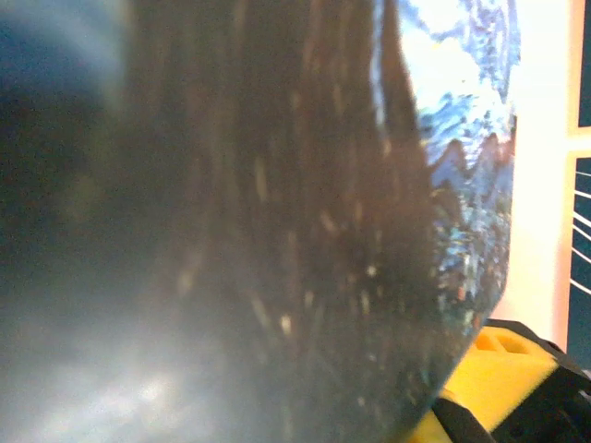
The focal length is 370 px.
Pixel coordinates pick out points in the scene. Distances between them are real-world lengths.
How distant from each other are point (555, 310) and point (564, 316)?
0.013 m

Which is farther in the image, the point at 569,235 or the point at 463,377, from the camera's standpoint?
the point at 569,235

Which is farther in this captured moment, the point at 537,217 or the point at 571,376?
the point at 537,217

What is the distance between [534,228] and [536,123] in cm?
15.3

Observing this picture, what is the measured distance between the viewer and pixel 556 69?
50.2cm

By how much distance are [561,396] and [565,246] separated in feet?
1.590

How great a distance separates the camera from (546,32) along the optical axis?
0.503 meters

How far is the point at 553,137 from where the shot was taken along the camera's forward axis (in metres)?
0.512

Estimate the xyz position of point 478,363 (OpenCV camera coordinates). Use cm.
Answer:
(6.3, 4.7, 12.3)

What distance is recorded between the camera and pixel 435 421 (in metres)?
0.057

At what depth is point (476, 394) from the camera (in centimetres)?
13.0

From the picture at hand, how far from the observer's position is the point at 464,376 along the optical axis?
12.6 cm

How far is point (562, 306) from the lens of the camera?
1.738 feet

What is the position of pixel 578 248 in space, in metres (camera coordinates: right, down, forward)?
(0.404, 0.036, 0.512)

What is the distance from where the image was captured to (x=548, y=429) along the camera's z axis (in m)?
0.140

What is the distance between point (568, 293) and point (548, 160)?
19.6 centimetres

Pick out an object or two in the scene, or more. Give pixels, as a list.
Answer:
- box (462,138)
